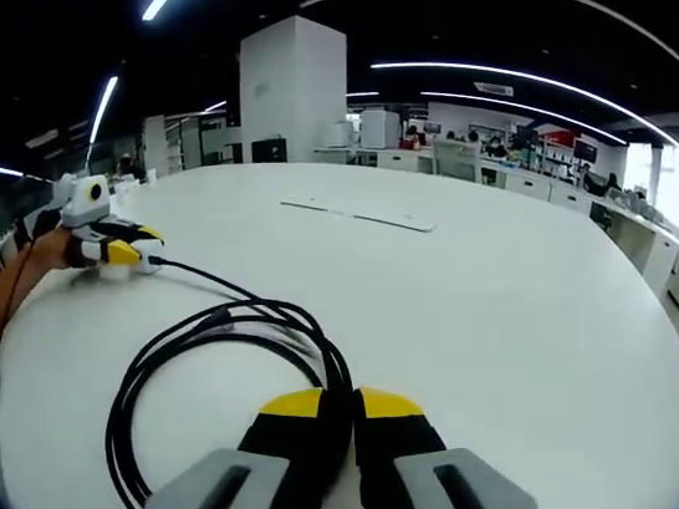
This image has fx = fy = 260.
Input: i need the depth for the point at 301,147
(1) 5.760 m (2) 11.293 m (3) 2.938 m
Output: (3)
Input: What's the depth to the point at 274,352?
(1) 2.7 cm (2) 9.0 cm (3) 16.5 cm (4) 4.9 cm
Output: (3)
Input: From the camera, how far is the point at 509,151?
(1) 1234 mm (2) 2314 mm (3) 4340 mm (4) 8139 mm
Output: (3)
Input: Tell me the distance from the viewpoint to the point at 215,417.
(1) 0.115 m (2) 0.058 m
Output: (1)
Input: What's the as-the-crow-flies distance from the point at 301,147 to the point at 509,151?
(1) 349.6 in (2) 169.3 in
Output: (2)
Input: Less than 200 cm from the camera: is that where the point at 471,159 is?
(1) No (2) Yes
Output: (2)
